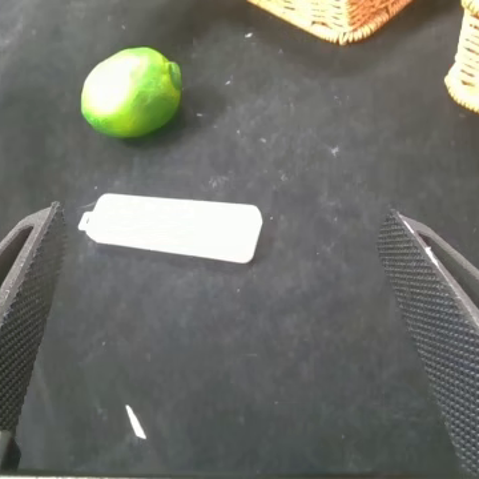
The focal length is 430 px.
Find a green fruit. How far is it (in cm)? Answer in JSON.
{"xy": [132, 85], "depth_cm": 31.5}
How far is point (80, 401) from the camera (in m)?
0.269
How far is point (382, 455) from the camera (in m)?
0.199
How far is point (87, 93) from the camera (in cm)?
33.3
